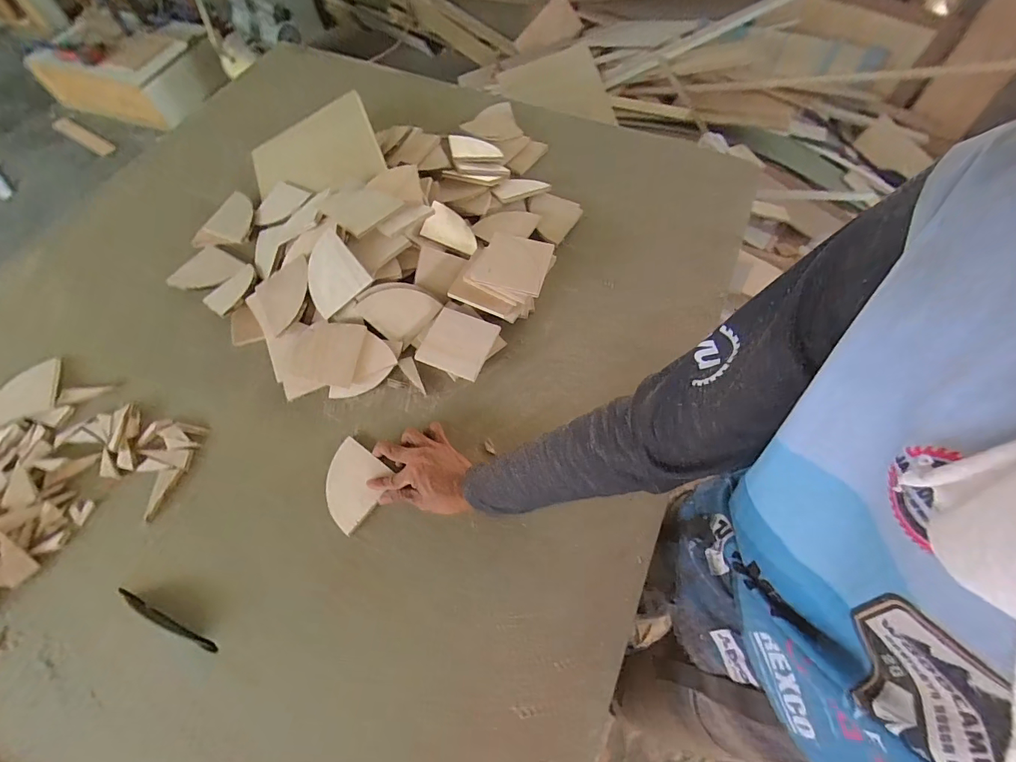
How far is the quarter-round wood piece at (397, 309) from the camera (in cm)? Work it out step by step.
Endpoints: (371, 287), (424, 329)
Physical span ~ 10.8 cm
Span in pixels = sqrt((424 - 371)**2 + (329 - 287)**2) = 68 px
Focal length ~ 430 px
Distance from the camera = focal length * physical span / span in pixels = 430 * 10.8 / 68 = 68.3 cm
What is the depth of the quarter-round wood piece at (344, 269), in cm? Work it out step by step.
Endpoints: (317, 239), (360, 293)
Physical span ~ 10.5 cm
Span in pixels = sqrt((360 - 317)**2 + (293 - 239)**2) = 69 px
Distance from the camera = focal length * physical span / span in pixels = 430 * 10.5 / 69 = 65.4 cm
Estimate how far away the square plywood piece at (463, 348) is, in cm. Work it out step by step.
Endpoints: (427, 330), (488, 357)
Physical span ~ 10.5 cm
Span in pixels = sqrt((488 - 427)**2 + (357 - 330)**2) = 67 px
Distance from the camera = focal length * physical span / span in pixels = 430 * 10.5 / 67 = 67.4 cm
